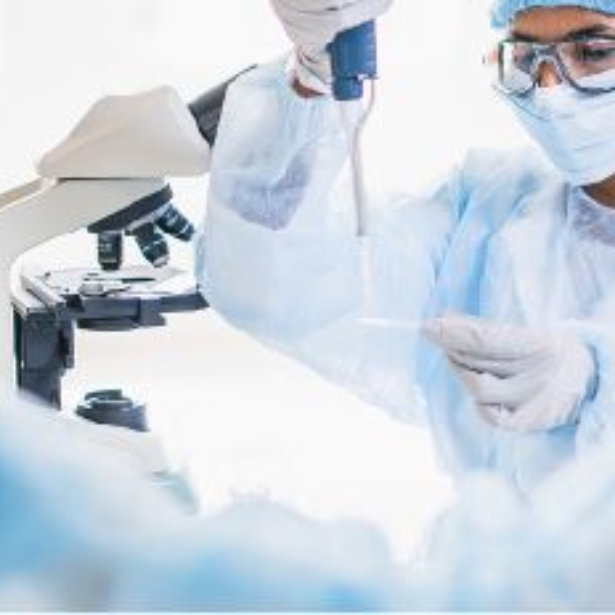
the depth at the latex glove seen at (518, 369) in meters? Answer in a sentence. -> Its depth is about 1.65 m.
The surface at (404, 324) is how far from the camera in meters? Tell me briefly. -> Depth: 1.91 m.
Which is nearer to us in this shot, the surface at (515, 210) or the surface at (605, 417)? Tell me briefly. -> Closer: the surface at (605, 417)
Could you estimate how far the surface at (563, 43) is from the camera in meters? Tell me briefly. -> Maybe 1.82 m.
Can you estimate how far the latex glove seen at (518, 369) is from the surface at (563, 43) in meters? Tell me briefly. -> ~0.32 m
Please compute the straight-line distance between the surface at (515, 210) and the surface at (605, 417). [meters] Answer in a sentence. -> My estimate is 0.31 m.
